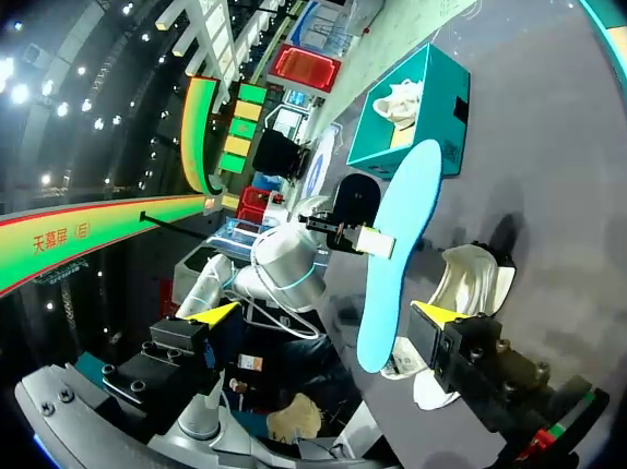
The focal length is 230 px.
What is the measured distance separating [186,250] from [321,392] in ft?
22.429

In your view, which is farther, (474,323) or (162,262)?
(162,262)

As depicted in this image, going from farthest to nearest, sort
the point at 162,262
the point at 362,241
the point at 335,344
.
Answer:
the point at 162,262 > the point at 335,344 > the point at 362,241

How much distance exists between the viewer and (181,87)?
551.1 cm

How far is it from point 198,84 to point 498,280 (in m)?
8.107

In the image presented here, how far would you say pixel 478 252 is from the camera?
0.844 feet

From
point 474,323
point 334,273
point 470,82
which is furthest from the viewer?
point 334,273

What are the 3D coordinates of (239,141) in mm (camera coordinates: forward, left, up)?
(7056, 2508, 3097)

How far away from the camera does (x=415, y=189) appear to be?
8.21 inches

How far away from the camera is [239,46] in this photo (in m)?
6.082

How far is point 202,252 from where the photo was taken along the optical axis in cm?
603.9

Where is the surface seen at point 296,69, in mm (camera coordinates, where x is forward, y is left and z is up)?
(6116, 627, 5340)

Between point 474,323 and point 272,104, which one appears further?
point 272,104

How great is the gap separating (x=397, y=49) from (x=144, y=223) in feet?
26.686

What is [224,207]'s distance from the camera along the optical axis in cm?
790.2

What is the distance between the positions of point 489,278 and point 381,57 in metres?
4.407

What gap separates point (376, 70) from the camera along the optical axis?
127.97 inches

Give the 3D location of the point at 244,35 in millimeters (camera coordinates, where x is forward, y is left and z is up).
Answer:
(5825, 2685, 7195)

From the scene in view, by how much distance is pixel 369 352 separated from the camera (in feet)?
0.739

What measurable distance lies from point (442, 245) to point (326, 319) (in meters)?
0.625

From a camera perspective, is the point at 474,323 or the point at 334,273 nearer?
the point at 474,323

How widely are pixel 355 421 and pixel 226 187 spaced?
7966 mm

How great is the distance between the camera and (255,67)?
6545 mm
